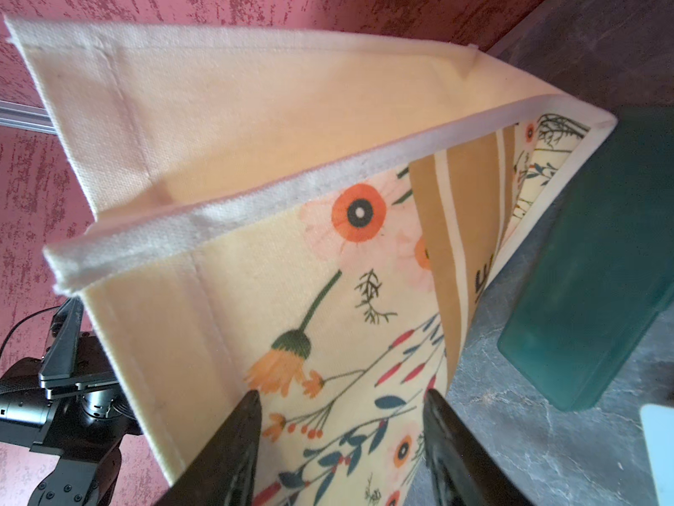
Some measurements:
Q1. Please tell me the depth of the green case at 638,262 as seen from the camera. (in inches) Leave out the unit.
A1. 6.8

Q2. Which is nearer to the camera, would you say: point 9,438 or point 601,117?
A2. point 601,117

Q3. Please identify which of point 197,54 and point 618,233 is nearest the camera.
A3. point 197,54

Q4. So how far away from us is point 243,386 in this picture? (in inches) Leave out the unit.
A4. 3.7

